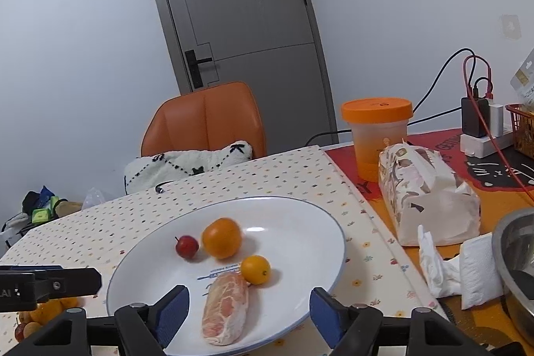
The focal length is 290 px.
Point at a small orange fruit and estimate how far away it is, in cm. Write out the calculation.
Position in the image: (255, 269)
Endpoints: (249, 256), (263, 284)
Size in pixels = √((263 − 249)² + (284 − 256)²) = 31 px
Actual size ≈ 2.6 cm
Depth = focal length × actual size ÷ size in pixels = 290 × 2.6 ÷ 31 = 24.3 cm
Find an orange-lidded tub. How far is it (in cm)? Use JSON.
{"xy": [377, 135], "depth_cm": 34.0}
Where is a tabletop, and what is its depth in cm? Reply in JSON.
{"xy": [279, 167], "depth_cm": 50.4}
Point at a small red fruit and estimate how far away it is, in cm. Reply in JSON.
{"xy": [187, 246], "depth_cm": 29.1}
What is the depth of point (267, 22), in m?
1.425
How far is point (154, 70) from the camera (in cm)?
150.7
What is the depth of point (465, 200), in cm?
21.2
